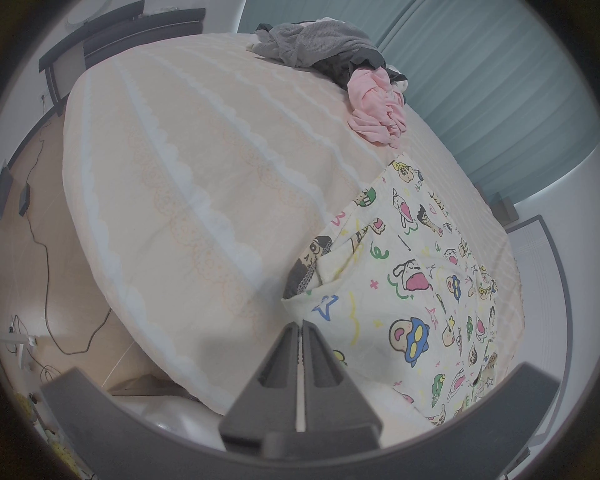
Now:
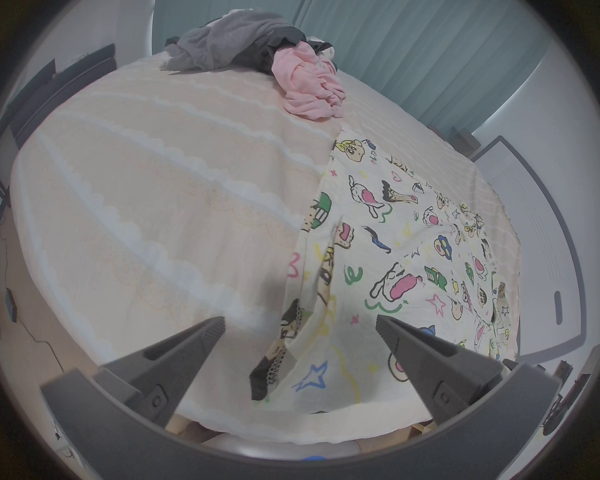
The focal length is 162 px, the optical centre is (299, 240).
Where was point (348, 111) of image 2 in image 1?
[404, 145]
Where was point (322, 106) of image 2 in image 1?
[383, 132]
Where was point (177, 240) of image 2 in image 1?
[223, 195]
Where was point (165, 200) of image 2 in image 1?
[224, 160]
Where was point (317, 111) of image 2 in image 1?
[376, 135]
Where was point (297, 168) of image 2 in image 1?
[344, 177]
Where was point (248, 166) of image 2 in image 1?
[303, 160]
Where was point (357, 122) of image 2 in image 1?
[408, 156]
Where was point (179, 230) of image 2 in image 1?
[228, 188]
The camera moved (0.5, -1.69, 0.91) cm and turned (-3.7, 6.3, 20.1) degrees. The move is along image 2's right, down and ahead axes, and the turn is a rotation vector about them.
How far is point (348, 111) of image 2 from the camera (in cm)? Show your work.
Same point in image 1: (404, 145)
Lens distortion: too large to triangulate
Estimated depth ≈ 28.5 cm
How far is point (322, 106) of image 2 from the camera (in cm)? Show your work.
Same point in image 1: (383, 132)
Lens distortion: too large to triangulate
Estimated depth ≈ 20.4 cm
